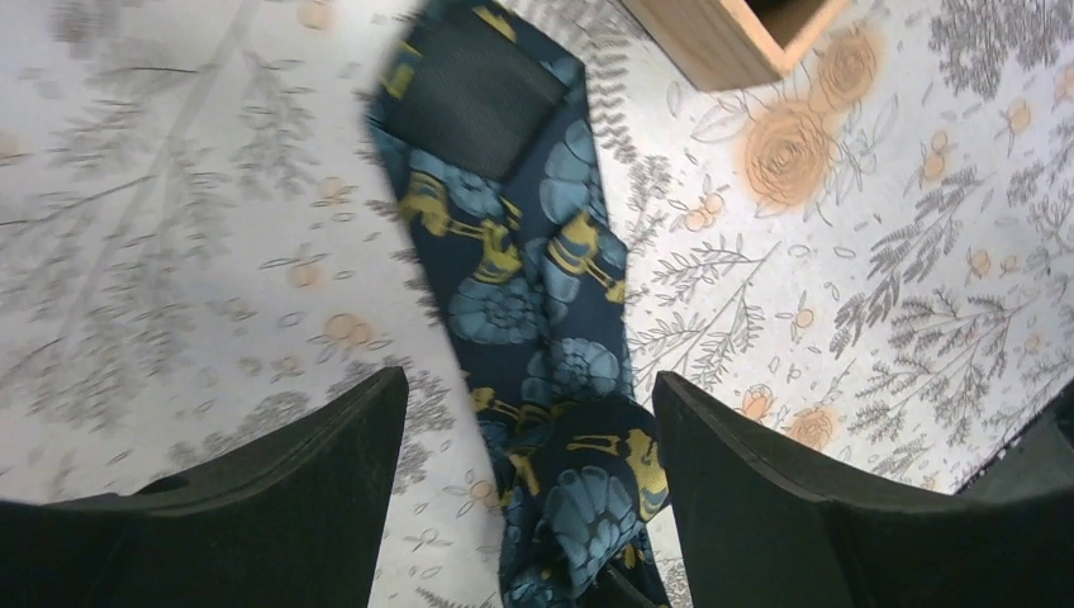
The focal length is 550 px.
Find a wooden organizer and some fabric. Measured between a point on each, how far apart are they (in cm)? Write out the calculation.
Wooden organizer: at (736, 43), depth ≈ 16.5 cm
Fabric: at (516, 243), depth ≈ 20.7 cm
Difference across the image ≈ 8.9 cm
Depth difference = 20.7 - 16.5 = 4.2 cm
Distance = sqrt(difference across the image^2 + depth difference^2) = sqrt(8.9^2 + 4.2^2) = 9.8 cm
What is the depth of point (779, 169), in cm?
23.0
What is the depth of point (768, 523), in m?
0.077
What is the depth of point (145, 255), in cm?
18.6
